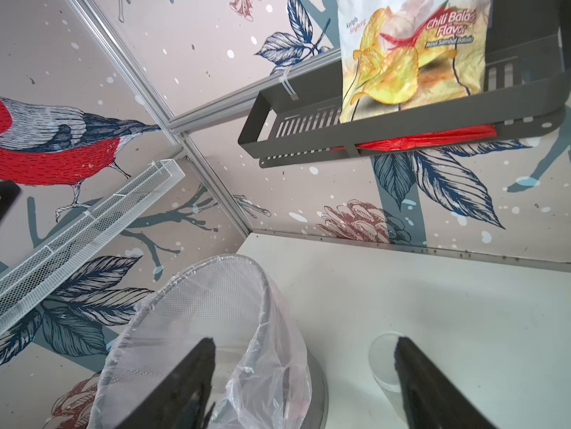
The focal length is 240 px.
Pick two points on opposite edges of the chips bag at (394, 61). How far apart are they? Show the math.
Real span ~ 16.5 cm
Endpoints: (342, 61), (484, 61)
Span in pixels = 484 - 342 = 142 px
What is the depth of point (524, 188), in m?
0.406
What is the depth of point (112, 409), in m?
0.265
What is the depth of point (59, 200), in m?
0.550
